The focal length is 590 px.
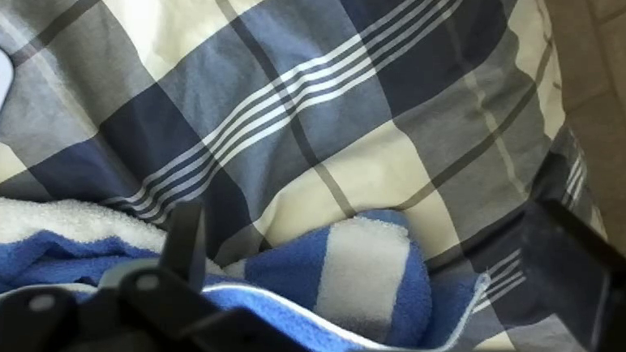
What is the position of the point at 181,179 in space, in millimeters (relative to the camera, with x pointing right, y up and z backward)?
(-110, -3, -490)

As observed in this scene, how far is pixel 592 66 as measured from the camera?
125.8cm

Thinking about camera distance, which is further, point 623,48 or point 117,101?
point 623,48

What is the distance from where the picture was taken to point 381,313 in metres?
0.505

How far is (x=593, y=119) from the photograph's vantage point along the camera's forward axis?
1320mm

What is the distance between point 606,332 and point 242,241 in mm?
443

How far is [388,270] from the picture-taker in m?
0.509

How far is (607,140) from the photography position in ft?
4.439

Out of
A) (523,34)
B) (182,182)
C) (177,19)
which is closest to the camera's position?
(177,19)

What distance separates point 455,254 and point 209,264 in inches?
9.22

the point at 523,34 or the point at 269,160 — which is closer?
the point at 269,160

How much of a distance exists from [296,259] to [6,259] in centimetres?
24.2

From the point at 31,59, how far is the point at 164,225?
0.175m

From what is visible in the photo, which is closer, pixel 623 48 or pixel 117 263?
pixel 117 263

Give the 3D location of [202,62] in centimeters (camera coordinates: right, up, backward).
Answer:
(-8.6, 8.9, -45.3)

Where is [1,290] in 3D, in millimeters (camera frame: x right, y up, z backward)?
(-259, -96, -478)

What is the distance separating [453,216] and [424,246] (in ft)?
0.124

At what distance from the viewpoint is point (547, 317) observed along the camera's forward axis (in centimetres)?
64.0

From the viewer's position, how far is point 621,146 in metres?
1.365

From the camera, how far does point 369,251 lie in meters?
0.513

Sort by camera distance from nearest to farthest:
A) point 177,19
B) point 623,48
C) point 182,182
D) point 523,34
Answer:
point 177,19, point 182,182, point 523,34, point 623,48

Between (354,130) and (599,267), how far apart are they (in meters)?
0.377

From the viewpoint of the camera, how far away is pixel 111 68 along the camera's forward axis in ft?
1.445
